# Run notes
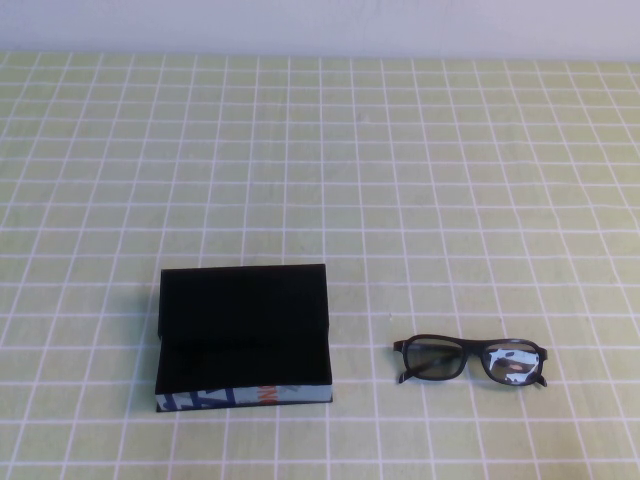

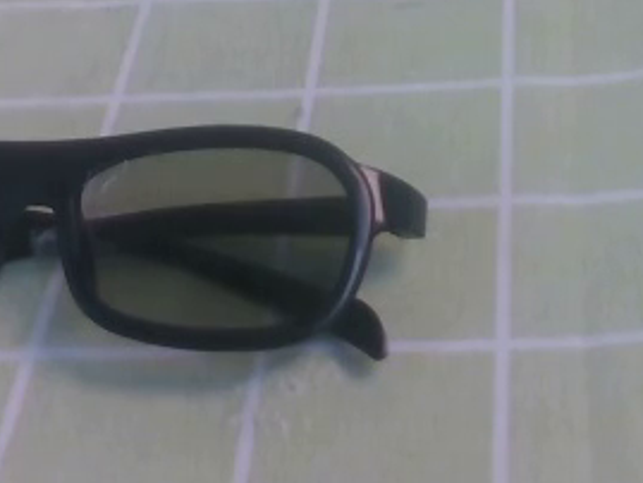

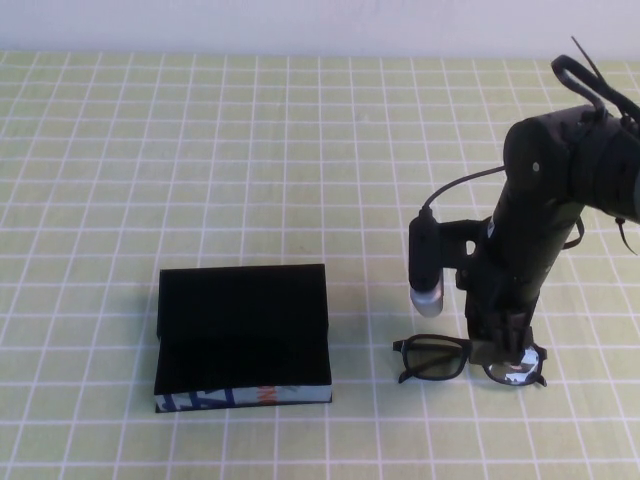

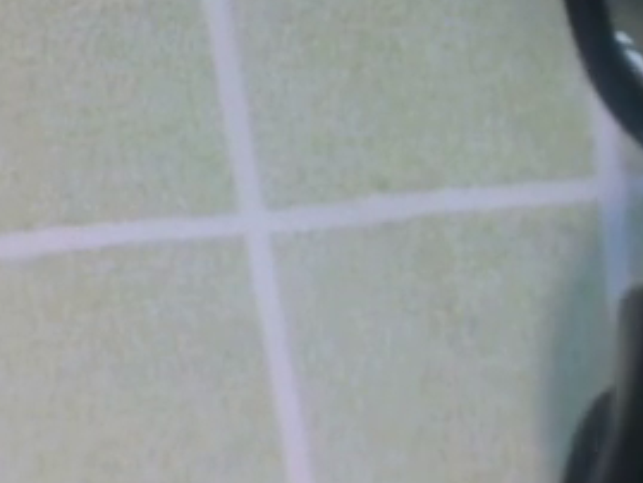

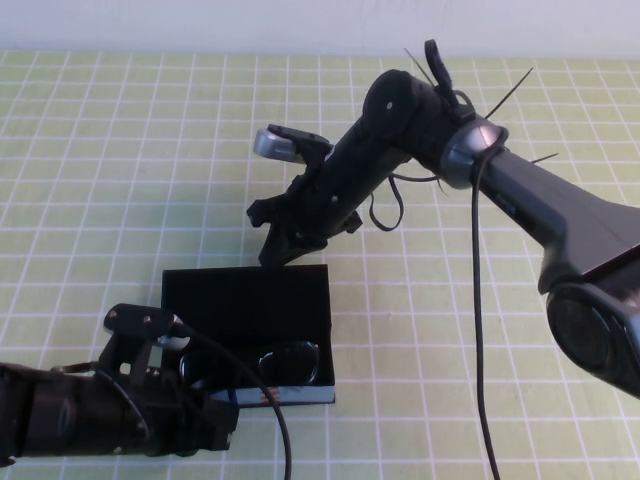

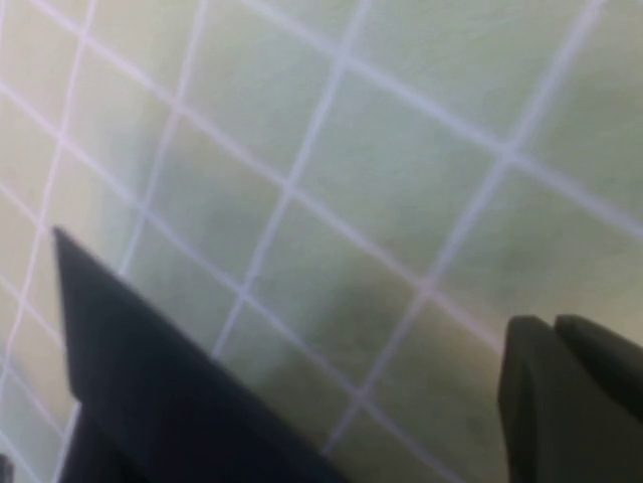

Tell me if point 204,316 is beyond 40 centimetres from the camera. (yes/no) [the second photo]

no

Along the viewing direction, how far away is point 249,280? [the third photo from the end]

Estimated at 17.9 centimetres.

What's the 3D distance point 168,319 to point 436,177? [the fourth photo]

Roughly 3.8 centimetres in a straight line.

